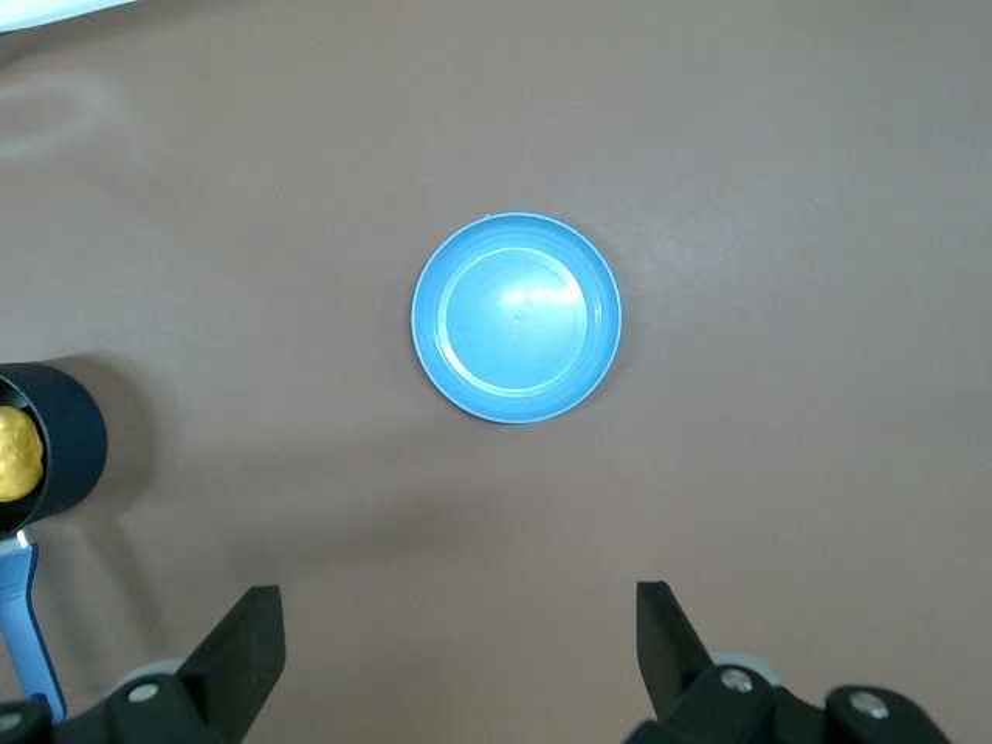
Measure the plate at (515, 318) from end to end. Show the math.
Actual span ≈ 19.9 cm
Opposite edges: (516, 213), (516, 422)
Span in pixels = 422 − 213 = 209 px
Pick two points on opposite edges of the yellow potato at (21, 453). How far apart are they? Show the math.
Actual span ≈ 8.5 cm
Opposite edges: (21, 411), (21, 498)
Span in pixels = 498 − 411 = 87 px
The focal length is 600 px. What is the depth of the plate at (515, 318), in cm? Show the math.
Distance from the camera = focal length × actual span / span in pixels = 600 × 19.9 / 209 = 57.1 cm
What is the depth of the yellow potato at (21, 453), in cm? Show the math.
Distance from the camera = focal length × actual span / span in pixels = 600 × 8.5 / 87 = 58.6 cm
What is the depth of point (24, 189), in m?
0.599
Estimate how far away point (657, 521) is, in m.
0.594
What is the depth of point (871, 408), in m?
0.578
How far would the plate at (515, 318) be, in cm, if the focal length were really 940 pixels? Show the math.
Distance from the camera = focal length × actual span / span in pixels = 940 × 19.9 / 209 = 89.5 cm
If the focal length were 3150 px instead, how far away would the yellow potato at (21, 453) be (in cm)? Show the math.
Distance from the camera = focal length × actual span / span in pixels = 3150 × 8.5 / 87 = 307.8 cm
